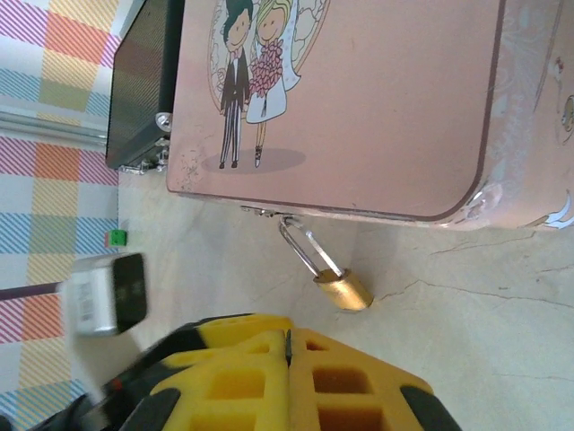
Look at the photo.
the surface at (491, 261) z distance from camera	0.16 meters.
the surface at (181, 65)–the surface at (388, 393) distance	0.27 meters.
the surface at (491, 261) distance from the surface at (47, 176)	0.91 meters.
3D distance between the surface at (250, 30) and the surface at (29, 355)	0.79 meters.
depth difference (the surface at (47, 176) farther than the surface at (388, 393))	0.74 meters.
camera-to-surface at (181, 65) distance	0.27 meters.
